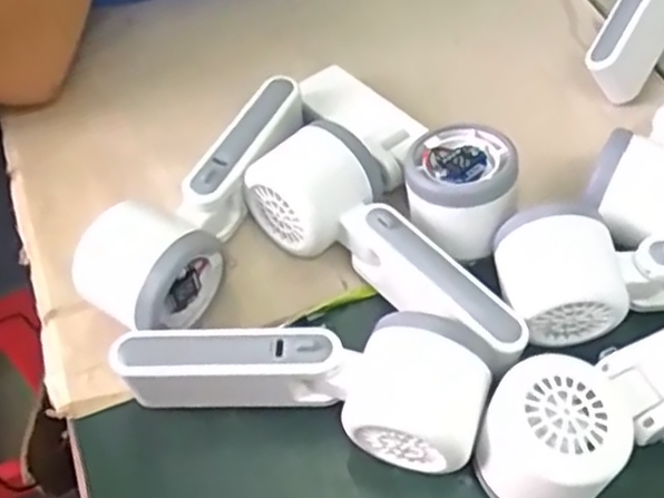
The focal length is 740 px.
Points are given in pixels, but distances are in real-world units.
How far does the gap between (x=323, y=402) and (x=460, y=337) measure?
0.243 ft

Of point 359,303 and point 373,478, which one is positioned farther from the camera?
point 359,303

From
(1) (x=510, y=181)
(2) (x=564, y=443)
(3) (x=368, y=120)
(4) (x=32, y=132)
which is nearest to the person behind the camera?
(2) (x=564, y=443)

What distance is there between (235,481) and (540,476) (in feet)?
0.458

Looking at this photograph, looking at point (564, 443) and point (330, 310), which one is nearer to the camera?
point (564, 443)

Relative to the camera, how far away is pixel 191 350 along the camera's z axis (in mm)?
340

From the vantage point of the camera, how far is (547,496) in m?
0.294

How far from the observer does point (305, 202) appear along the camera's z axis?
1.244 ft

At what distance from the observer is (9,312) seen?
79.0cm

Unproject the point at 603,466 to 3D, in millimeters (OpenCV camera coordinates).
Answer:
(106, 85, 284)

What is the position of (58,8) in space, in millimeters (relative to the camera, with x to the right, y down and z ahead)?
(-164, -145, 456)

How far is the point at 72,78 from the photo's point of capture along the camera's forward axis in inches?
19.67

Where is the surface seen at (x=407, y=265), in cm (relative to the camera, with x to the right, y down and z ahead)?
(3.7, 0.8, 36.4)

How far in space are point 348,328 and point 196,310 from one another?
8.0cm

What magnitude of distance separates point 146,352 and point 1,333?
532mm

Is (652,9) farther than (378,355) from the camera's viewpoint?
Yes

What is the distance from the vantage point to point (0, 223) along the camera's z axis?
0.694 metres

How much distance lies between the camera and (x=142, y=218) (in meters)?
0.381

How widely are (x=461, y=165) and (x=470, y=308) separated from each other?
80 mm

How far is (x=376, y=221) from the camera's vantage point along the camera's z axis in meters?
0.368

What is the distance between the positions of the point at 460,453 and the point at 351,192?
14.0 centimetres

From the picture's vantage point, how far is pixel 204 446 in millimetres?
354

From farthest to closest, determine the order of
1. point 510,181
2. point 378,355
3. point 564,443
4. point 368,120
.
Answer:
point 368,120 → point 510,181 → point 378,355 → point 564,443
